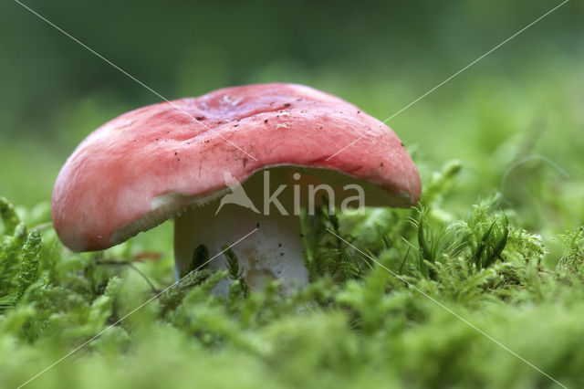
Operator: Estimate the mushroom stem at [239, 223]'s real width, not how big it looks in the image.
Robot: Edge to edge, the mushroom stem at [239, 223] spans 25 mm.
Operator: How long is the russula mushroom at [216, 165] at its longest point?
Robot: Measured along its longest side, the russula mushroom at [216, 165] is about 71 mm.
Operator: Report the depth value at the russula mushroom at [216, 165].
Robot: In this image, the depth of the russula mushroom at [216, 165] is roughly 138 mm.
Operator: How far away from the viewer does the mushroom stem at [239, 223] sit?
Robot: As far as I can tell, the mushroom stem at [239, 223] is 162 mm from the camera.
